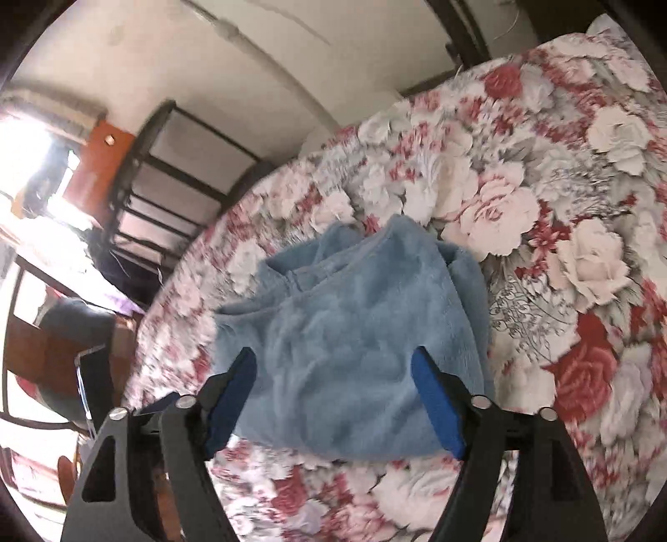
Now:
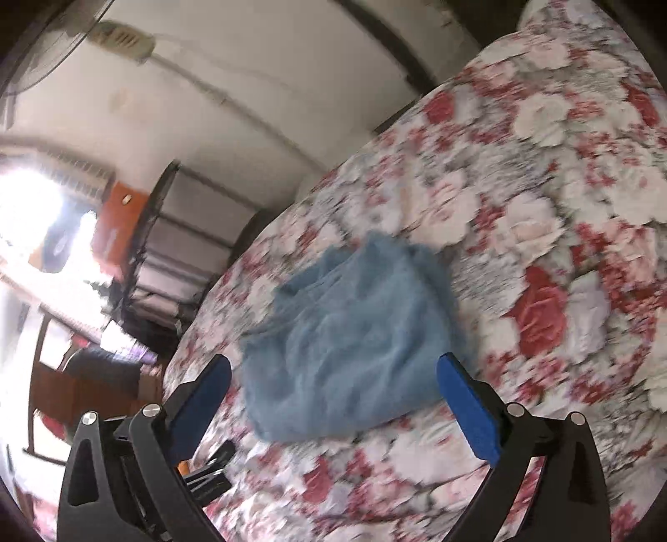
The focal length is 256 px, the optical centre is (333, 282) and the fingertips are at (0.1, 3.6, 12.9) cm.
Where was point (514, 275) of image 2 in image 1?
[565, 320]
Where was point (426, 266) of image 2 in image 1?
[465, 281]
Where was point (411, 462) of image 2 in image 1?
[399, 504]
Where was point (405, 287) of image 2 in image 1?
[431, 300]
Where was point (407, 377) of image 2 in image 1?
[416, 424]
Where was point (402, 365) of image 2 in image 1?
[412, 407]
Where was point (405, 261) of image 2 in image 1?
[437, 266]
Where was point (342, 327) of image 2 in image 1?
[339, 333]
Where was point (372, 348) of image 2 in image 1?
[374, 371]
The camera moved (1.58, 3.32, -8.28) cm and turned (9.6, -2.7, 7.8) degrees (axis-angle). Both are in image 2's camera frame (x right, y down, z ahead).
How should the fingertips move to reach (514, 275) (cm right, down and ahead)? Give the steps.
Match in image 1: (565, 320)
Lens distortion: too large to triangulate
Estimated depth ≈ 20.5 cm
Right of the camera ≈ 17.7 cm
Down from the camera ≈ -0.7 cm
Offset = (right, down, depth) - fingertips = (17.7, -0.7, 20.5) - (0.1, 3.6, 12.9) = (17.6, -4.3, 7.6) cm
Is that point where the fingertips would close? no
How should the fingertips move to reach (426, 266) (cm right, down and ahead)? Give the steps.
Match in image 1: (465, 281)
Lens distortion: too large to triangulate
Estimated depth ≈ 26.6 cm
Right of the camera ≈ 10.1 cm
Down from the camera ≈ -1.8 cm
Offset = (right, down, depth) - fingertips = (10.1, -1.8, 26.6) - (0.1, 3.6, 12.9) = (10.0, -5.4, 13.7) cm
Is that point where the fingertips would close? no
